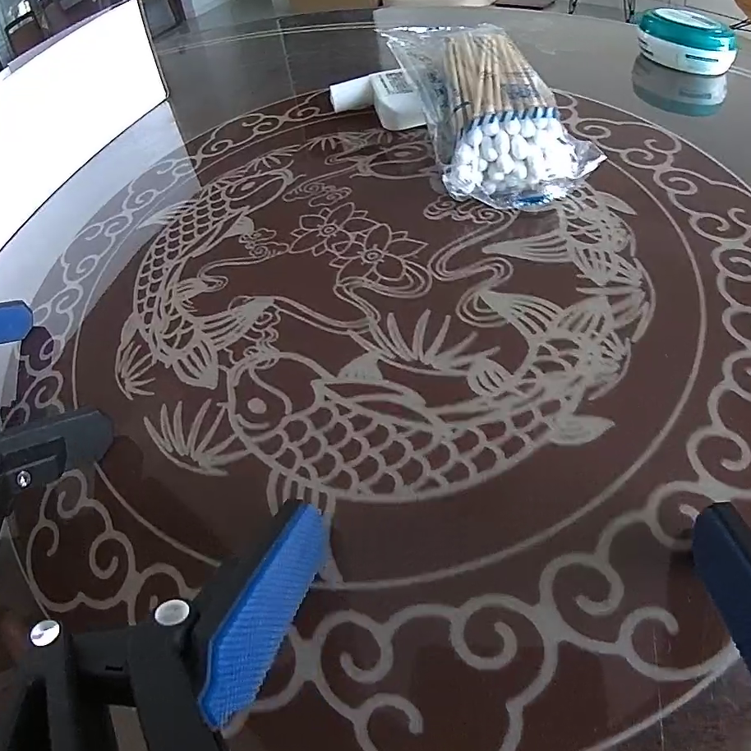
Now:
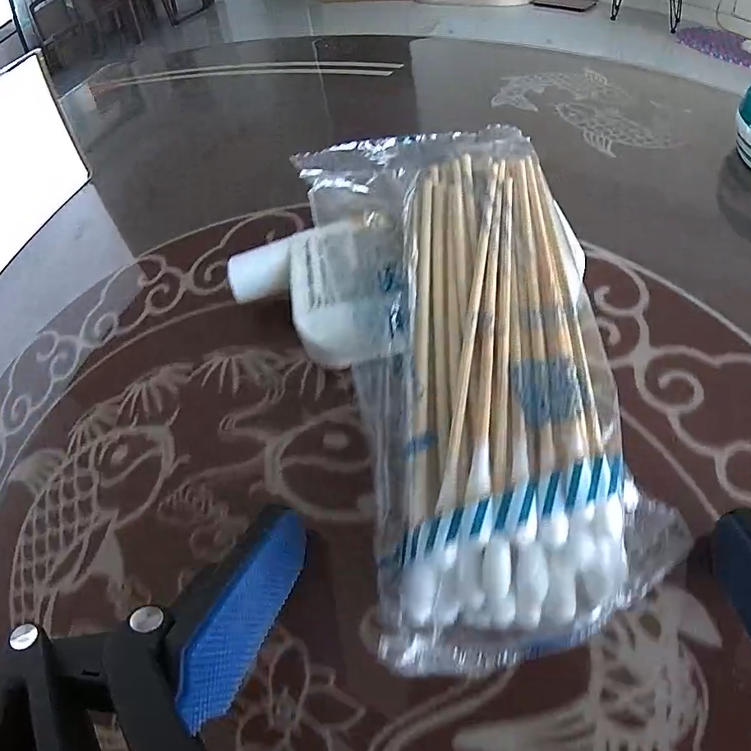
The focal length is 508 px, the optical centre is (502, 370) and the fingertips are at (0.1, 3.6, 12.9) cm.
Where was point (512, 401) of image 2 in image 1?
[502, 93]
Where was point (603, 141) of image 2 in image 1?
[548, 48]
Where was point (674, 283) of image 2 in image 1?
[593, 99]
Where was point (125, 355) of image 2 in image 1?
[243, 151]
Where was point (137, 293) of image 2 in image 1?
[244, 129]
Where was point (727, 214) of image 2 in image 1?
[637, 91]
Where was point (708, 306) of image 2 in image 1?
[615, 106]
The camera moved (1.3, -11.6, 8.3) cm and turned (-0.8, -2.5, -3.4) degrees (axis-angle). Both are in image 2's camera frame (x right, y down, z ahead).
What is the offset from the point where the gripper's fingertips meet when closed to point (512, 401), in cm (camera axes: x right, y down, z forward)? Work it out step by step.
Same point in image 1: (502, 93)
Lens distortion: too large to triangulate
Depth by eye ≈ 9.1 cm
Right of the camera = (x - centre x) · depth / focal length = (512 - 502) · 9.1 / 508 = 0.2 cm
Down from the camera = (y - centre y) · depth / focal length = (401 - 370) · 9.1 / 508 = 0.6 cm
From the fingertips = (right, down, depth) - fingertips = (0.2, 0.6, 9.1) - (0.1, 3.6, 12.9) = (0.1, -3.0, -3.8) cm
Between the fingers? no
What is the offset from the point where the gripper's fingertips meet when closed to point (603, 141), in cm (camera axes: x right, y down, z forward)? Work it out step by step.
Same point in image 1: (548, 48)
Lens distortion: too large to triangulate
Depth by eye ≈ 20.1 cm
Right of the camera ≈ 4.4 cm
Down from the camera ≈ -9.9 cm
From the fingertips = (right, down, depth) - fingertips = (4.4, -9.9, 20.1) - (0.1, 3.6, 12.9) = (4.3, -13.5, 7.2) cm
Between the fingers? no
